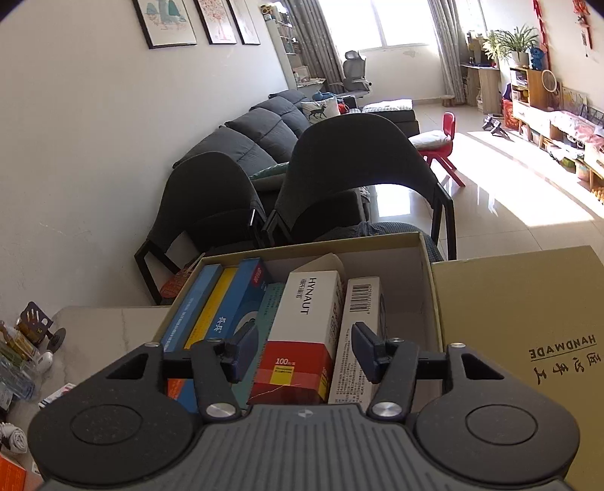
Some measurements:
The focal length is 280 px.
Give me the range from the camera to the surface at (153, 154). Answer in millimeters. Return JSON.
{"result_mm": 1079}

So how far is the surface at (332, 34) from the surface at (250, 87) (millimeters)? Return JSON.
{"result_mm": 2393}

Depth reading at the surface at (332, 34) (millimeters)? Return JSON.
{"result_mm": 3238}

Which of the surface at (522, 351) or the surface at (278, 219) is the shorter distance from the camera? Return JSON.
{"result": "surface at (522, 351)"}

How far does the camera sit from the surface at (273, 70) (millimeters)? Return JSON.
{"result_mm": 2736}

How far is the surface at (86, 186) from me, looking through this camera (millimeters)? Return JSON.
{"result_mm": 745}

What depth would a depth sensor at the camera report for the surface at (250, 87) (millimeters)? Return JSON.
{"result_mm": 2124}

What distance is there between the surface at (522, 351) and the surface at (278, 219) (millimeters)? Return JSON.
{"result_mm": 718}

